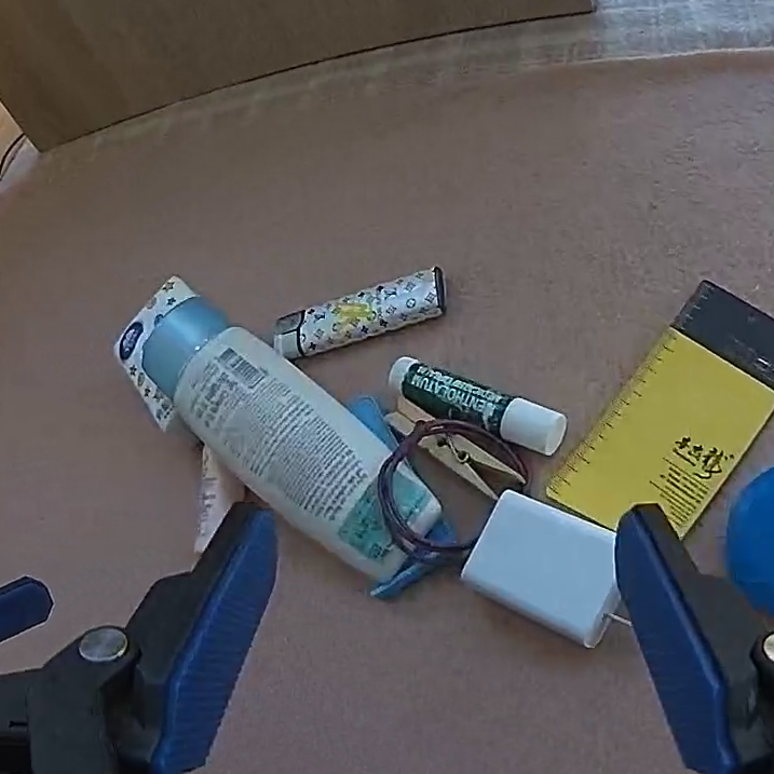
the white lotion bottle at (298, 449) real width - 47 mm
the white lotion bottle at (298, 449)–the yellow ruler at (718, 370) distance - 150 mm
